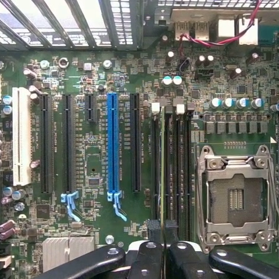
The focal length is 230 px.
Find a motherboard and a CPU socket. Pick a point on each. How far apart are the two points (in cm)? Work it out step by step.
Motherboard: pixel (92, 75), depth ≈ 21.6 cm
CPU socket: pixel (237, 194), depth ≈ 21.9 cm
Offset across the image ≈ 17.9 cm
Depth offset = 21.9 - 21.6 = 0.3 cm
Distance = sqrt(offset across the image^2 + depth offset^2) = sqrt(17.9^2 + 0.3^2) = 17.9 cm
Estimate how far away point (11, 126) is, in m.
0.211
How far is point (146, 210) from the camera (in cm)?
21.8
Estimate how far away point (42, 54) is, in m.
0.214
